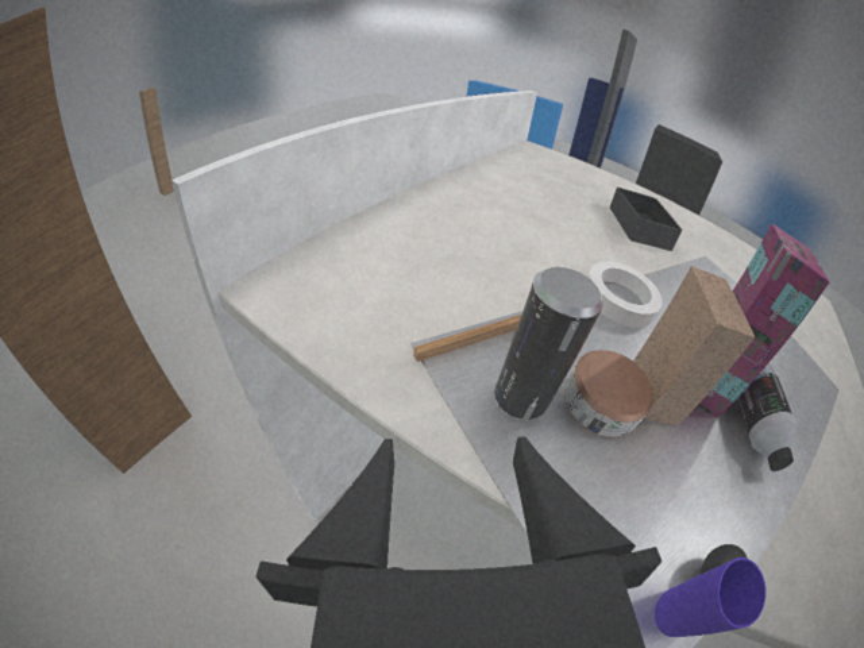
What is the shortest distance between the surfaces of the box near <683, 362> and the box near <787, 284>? about 1.2 cm
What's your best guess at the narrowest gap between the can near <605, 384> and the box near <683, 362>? about 0.4 cm
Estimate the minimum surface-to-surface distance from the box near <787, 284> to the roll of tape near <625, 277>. about 6.7 cm
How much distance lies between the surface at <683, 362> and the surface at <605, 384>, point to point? about 7.6 cm
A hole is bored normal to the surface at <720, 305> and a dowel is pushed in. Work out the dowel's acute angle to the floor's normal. about 0°
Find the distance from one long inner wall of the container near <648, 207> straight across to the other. about 9.2 cm
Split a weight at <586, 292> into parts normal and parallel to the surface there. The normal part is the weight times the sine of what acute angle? about 90°
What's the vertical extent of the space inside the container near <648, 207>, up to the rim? about 4.3 cm
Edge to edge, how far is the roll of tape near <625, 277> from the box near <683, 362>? about 5.5 cm
